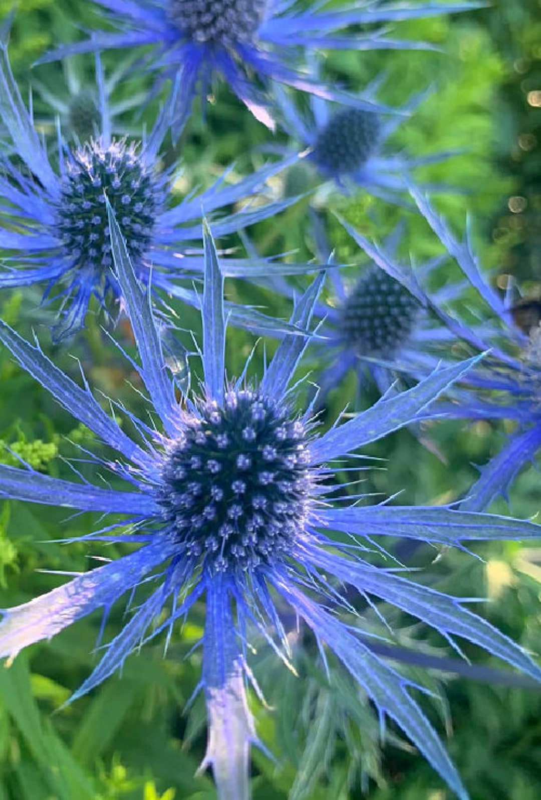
Prompt: What's the tiny florets on cone at pixel x=237, y=481's width (centimeters)?
Response: 2.1 centimeters.

